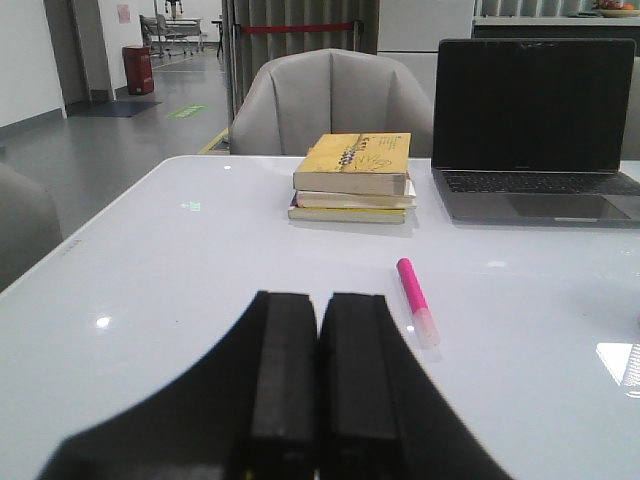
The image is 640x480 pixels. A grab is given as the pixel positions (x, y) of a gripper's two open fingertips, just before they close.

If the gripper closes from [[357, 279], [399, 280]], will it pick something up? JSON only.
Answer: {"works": false, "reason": "finger_hits_object"}

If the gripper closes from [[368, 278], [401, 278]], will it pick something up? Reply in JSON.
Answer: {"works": false, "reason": "finger_hits_object"}

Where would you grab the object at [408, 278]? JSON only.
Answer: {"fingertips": [[393, 291], [428, 290]]}

